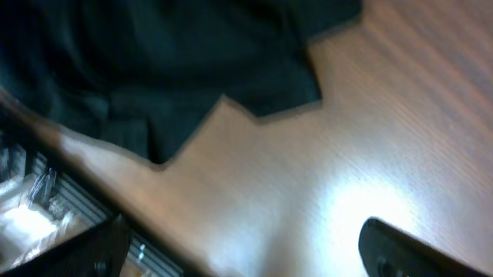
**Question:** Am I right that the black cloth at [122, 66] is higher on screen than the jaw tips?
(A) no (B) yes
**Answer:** B

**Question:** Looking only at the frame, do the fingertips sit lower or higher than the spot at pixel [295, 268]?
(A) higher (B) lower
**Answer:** A

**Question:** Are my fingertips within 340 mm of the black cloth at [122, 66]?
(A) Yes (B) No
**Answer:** A

